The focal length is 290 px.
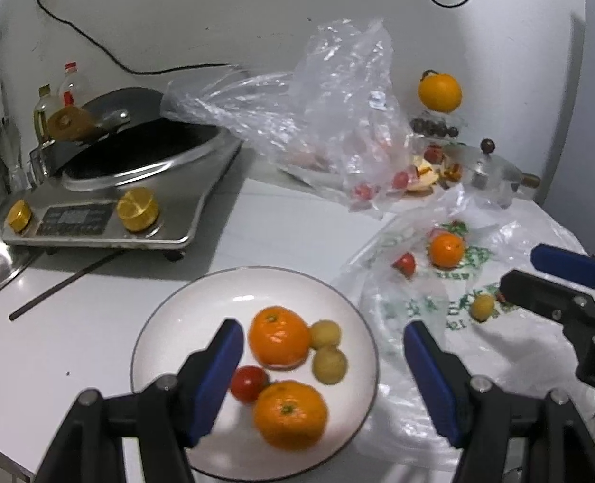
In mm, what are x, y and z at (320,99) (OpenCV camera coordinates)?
(27, -179, 337)

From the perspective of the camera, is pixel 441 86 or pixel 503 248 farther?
pixel 441 86

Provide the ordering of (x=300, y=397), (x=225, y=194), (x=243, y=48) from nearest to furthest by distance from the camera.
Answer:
(x=300, y=397) → (x=225, y=194) → (x=243, y=48)

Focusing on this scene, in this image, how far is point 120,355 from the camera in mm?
209

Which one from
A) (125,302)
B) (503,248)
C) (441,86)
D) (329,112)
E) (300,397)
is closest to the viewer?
(300,397)

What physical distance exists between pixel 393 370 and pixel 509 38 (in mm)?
869

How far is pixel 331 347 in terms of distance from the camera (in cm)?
19.5

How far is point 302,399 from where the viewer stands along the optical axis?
0.15m

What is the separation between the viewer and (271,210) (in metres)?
0.40

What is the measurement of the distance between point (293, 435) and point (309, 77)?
36.0 cm

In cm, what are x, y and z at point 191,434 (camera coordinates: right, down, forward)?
(-2.9, 5.0, 6.1)

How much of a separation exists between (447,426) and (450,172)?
0.48 meters

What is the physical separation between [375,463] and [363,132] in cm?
38.4

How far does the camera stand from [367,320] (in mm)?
212

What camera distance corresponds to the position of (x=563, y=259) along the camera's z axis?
4.71 inches

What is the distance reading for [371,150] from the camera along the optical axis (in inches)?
14.82

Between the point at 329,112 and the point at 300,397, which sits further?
the point at 329,112

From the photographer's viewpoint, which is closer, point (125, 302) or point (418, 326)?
point (418, 326)

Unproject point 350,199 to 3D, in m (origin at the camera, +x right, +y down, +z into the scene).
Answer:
(0.076, -0.061, 0.408)

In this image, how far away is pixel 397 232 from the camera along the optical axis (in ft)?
0.94

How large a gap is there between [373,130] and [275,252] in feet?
0.75

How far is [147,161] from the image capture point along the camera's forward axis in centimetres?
31.7

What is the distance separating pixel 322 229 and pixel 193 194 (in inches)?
6.56
